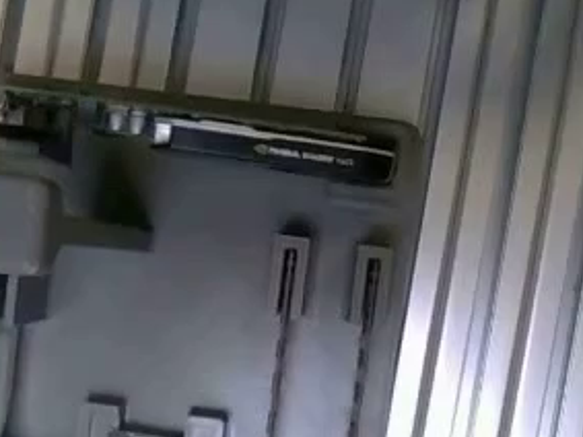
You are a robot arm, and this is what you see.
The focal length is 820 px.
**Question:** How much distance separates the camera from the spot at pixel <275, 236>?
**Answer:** 14 inches

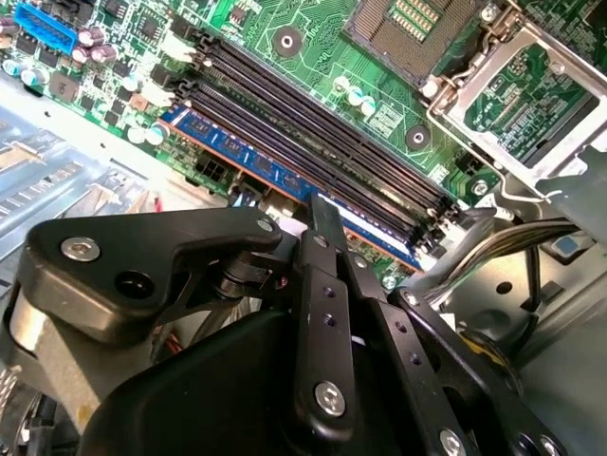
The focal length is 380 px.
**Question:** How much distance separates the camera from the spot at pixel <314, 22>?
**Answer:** 6 inches

